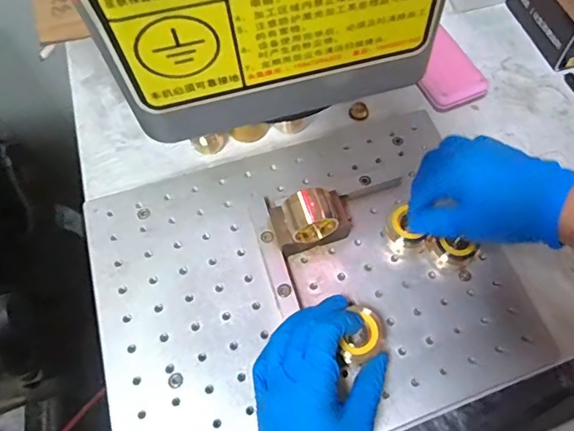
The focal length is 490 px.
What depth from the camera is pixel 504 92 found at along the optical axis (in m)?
0.513

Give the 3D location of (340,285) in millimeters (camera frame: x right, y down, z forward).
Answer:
(48, 59, 424)

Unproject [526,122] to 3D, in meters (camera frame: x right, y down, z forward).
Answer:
(0.257, -0.099, 0.495)

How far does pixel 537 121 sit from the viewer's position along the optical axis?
19.51 inches

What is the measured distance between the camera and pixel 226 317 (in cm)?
42.0

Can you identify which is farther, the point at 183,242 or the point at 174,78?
the point at 183,242

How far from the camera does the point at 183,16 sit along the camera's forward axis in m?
0.119

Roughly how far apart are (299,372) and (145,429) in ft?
0.443

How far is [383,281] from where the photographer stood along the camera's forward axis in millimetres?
423

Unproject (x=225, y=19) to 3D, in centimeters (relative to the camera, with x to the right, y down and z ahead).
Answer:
(-1.5, -4.9, 12.3)

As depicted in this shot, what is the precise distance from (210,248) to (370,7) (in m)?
0.340

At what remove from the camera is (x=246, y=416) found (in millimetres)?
388

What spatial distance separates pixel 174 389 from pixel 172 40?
0.331 m

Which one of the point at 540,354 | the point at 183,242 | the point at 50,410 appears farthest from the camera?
the point at 50,410

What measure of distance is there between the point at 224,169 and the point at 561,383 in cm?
37.4

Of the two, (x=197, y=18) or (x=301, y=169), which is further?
(x=301, y=169)

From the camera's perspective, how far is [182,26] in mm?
122

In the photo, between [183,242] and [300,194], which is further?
[183,242]

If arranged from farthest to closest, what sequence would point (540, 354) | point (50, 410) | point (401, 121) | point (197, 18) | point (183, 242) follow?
point (50, 410) > point (401, 121) > point (183, 242) > point (540, 354) > point (197, 18)

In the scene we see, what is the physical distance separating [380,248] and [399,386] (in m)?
0.115

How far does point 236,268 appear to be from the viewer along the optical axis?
0.439 meters

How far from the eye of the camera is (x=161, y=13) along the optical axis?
117mm

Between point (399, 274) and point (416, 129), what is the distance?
0.511 feet
